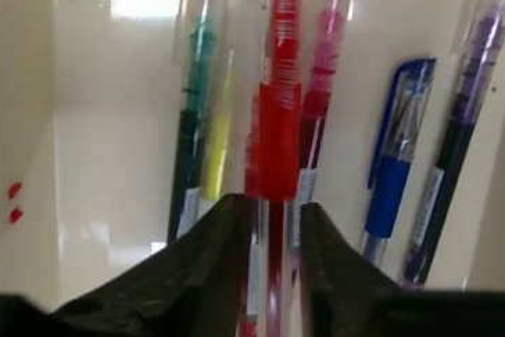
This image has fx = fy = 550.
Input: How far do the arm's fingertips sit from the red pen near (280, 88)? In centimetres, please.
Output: 3.4
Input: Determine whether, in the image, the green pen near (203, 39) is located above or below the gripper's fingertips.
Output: above
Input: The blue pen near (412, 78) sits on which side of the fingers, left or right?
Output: right
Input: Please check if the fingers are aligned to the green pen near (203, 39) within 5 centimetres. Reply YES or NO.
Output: YES
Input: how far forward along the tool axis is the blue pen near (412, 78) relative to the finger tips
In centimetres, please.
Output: 5.3
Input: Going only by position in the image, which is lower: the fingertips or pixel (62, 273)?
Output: pixel (62, 273)
